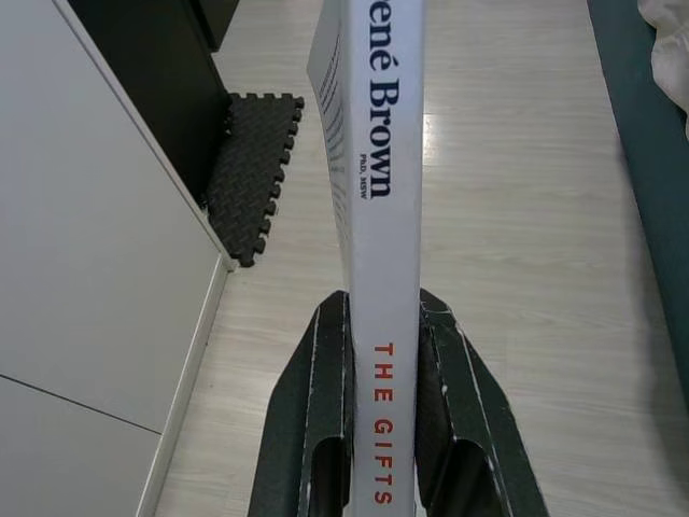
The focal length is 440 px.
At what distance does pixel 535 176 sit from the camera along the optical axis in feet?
3.374

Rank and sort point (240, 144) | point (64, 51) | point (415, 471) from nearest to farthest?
point (415, 471) < point (64, 51) < point (240, 144)

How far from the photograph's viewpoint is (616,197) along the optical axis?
974mm

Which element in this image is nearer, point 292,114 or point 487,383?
point 487,383

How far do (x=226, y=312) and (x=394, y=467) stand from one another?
898mm

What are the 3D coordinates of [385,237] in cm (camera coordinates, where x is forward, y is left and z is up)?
(7.2, -0.6, 0.3)

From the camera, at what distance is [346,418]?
0.219 ft

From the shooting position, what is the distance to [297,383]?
72 mm

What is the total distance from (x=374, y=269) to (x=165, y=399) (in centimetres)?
75.5

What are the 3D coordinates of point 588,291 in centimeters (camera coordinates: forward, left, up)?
(86.8, -46.7, -6.8)

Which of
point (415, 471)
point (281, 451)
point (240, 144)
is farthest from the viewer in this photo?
point (240, 144)

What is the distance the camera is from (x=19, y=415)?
1.525 feet

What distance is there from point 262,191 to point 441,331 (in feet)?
3.482

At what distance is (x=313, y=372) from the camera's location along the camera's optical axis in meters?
0.072

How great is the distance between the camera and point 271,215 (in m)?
1.070

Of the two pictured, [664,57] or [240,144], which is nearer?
[664,57]

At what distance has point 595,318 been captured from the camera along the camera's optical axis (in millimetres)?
840

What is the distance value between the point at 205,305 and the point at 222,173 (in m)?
0.434

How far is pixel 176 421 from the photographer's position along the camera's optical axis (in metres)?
0.775

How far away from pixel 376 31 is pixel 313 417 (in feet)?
0.188

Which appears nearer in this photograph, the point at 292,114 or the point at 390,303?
the point at 390,303

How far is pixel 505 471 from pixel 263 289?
0.923 metres

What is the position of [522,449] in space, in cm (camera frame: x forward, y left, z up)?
(6.4, -2.5, -2.8)
